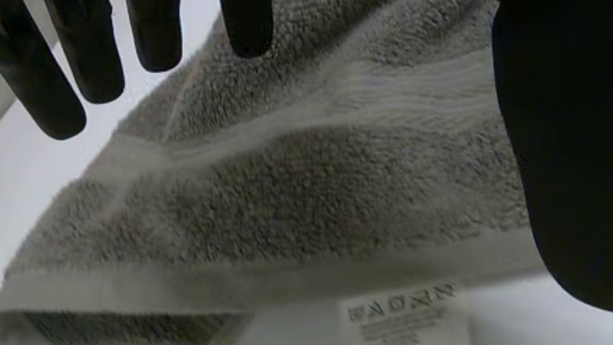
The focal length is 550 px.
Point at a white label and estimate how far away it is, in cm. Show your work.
Location: (406, 334)
Endpoints: (343, 343), (468, 326)
Size in the image = √((468 − 343)² + (343 − 326)²) = 126 px
True size ≈ 4.3 cm
Depth = focal length × true size / size in the image = 550 × 4.3 / 126 = 18.8 cm
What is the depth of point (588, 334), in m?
0.15
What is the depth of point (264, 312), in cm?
22.3
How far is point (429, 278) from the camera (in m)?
0.18
